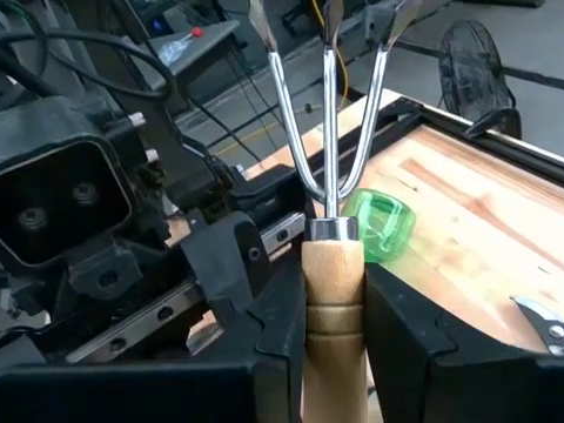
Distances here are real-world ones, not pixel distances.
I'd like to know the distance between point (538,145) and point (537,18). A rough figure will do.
53 inches
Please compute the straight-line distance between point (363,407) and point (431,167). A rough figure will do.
20 inches
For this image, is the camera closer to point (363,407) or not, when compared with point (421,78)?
yes
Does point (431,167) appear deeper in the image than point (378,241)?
yes
